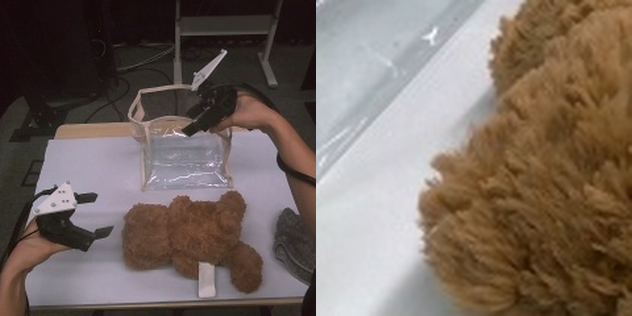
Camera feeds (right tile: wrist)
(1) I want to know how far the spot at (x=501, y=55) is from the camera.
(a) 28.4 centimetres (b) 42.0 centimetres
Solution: (a)
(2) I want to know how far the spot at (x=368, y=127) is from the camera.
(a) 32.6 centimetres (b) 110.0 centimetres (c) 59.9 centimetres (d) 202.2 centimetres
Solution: (a)
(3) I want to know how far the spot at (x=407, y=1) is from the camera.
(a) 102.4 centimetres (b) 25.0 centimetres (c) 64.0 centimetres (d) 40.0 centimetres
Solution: (d)
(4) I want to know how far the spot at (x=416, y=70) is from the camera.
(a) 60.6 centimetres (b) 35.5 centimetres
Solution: (b)
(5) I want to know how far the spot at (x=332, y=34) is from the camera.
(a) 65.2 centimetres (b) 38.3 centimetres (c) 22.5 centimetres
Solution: (b)
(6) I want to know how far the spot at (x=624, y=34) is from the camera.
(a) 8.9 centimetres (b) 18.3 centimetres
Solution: (b)
